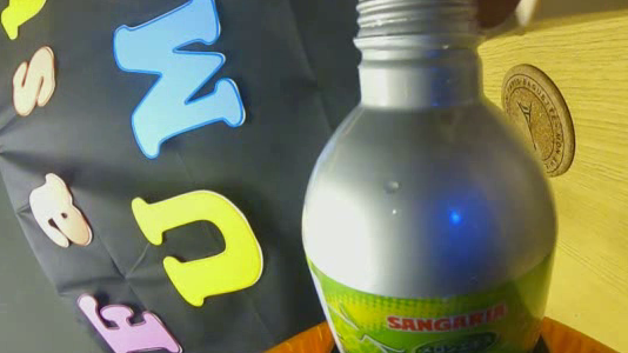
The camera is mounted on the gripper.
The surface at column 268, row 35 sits 74cm from the camera.
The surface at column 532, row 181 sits 8cm from the camera.
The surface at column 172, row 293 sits 98cm from the camera.
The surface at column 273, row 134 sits 80cm from the camera.
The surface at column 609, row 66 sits 17cm from the camera.
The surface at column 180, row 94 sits 81cm from the camera.
